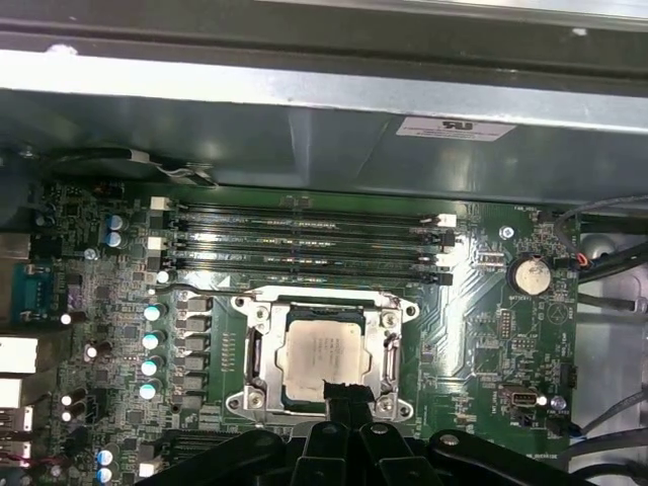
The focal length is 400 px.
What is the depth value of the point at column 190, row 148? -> About 0.169 meters
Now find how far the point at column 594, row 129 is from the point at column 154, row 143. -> About 0.151 meters
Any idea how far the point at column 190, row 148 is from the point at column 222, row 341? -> About 0.108 meters
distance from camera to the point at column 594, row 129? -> About 0.077 meters
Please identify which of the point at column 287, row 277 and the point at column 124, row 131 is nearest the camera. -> The point at column 124, row 131
